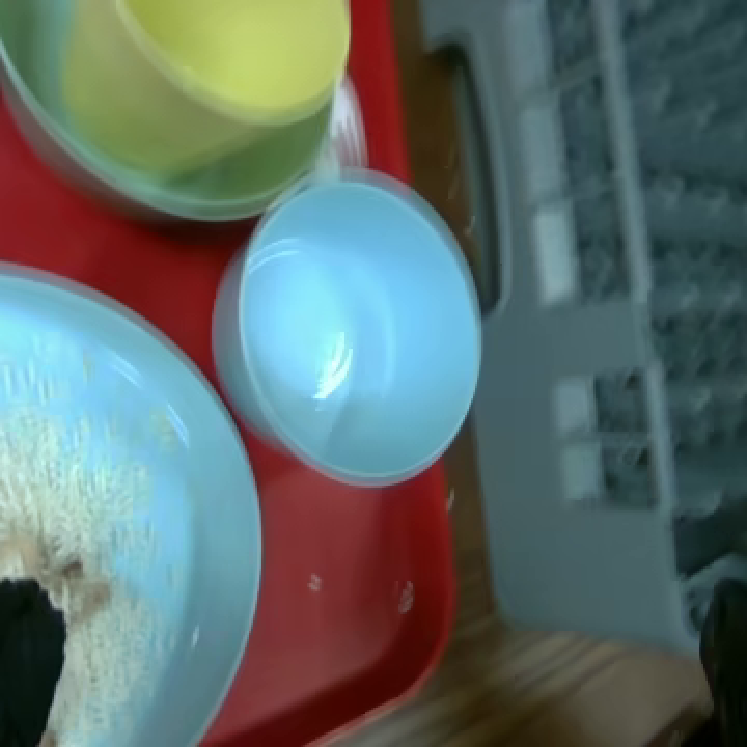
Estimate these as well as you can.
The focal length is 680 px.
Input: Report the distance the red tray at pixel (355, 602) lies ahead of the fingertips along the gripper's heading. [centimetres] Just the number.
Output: 15.6
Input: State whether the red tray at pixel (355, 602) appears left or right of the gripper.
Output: left
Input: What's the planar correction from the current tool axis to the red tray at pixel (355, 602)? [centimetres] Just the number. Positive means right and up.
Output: (-1.1, -15.3)
